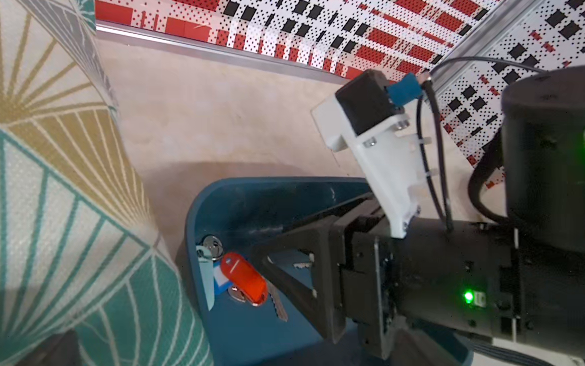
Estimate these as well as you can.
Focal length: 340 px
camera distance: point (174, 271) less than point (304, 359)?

yes

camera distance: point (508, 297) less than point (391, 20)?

yes

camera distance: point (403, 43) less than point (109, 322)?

no

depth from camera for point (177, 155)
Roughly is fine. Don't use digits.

thirty-three centimetres

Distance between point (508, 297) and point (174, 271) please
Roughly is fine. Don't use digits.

sixteen centimetres

